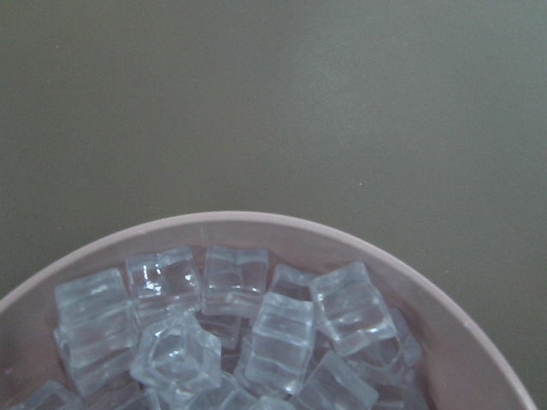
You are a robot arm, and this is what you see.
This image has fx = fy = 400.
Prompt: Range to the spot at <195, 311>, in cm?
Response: Around 15.1 cm.

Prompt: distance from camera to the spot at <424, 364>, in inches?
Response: The depth is 6.8 in.

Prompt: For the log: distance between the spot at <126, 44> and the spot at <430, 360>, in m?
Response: Approximately 0.269 m.

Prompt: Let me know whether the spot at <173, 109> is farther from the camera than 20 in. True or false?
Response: false

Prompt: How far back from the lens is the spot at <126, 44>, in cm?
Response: The depth is 27.7 cm.

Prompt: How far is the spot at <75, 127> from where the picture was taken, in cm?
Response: The depth is 25.3 cm.

